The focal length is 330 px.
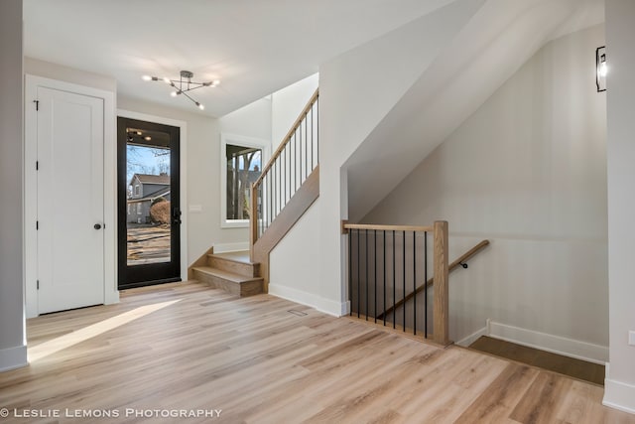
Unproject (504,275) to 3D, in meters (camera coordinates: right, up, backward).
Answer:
(2.12, -0.72, -3.68)

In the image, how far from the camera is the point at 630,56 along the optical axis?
1.78 m

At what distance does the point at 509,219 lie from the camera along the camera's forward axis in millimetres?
3654

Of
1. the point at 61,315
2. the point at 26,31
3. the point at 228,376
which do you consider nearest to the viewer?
the point at 228,376

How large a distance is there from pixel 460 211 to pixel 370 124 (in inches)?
70.9

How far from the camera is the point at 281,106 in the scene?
19.9ft

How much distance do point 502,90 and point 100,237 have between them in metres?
4.90

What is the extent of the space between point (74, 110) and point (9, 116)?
4.97ft

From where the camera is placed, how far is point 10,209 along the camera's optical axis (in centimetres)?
227

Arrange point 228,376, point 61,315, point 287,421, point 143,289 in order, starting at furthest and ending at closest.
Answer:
point 143,289 > point 61,315 > point 228,376 > point 287,421

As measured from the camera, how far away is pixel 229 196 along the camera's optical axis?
19.0ft

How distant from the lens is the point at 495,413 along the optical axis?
5.82ft

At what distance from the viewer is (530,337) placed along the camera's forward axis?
349 centimetres

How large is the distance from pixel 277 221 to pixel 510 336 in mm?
2998

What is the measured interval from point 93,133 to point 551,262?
17.0 ft

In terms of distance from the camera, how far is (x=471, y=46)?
2.66m

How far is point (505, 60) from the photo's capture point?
3207mm

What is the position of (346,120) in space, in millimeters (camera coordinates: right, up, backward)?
(296, 922, -3285)

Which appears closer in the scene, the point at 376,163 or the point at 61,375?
the point at 61,375

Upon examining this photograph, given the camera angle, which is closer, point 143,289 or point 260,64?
point 260,64

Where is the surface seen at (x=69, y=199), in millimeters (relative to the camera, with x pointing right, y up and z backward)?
(-2717, 142, -3570)

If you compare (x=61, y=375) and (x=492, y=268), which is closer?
(x=61, y=375)

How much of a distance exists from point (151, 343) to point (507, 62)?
13.9 ft
